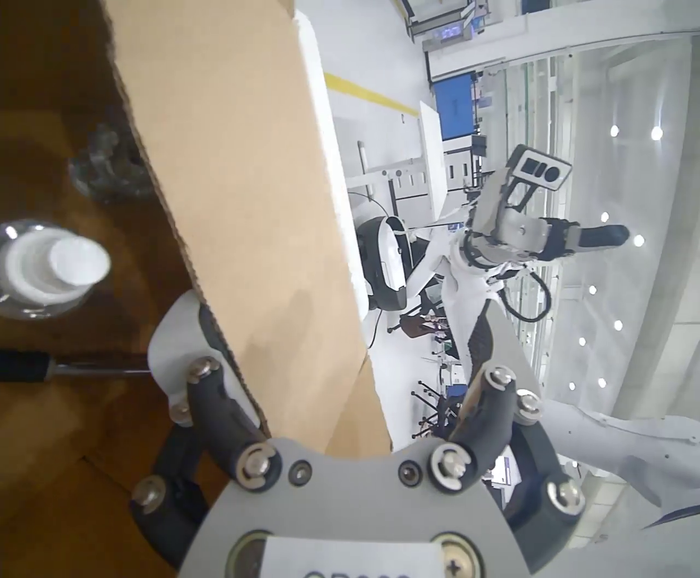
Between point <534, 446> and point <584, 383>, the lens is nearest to point <534, 446>.
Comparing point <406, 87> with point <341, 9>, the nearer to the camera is point <341, 9>.
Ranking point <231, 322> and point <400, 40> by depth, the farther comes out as point <400, 40>.
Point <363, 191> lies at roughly two hundred sixteen centimetres from the camera.
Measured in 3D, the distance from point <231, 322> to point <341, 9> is two hundred eighty-three centimetres.
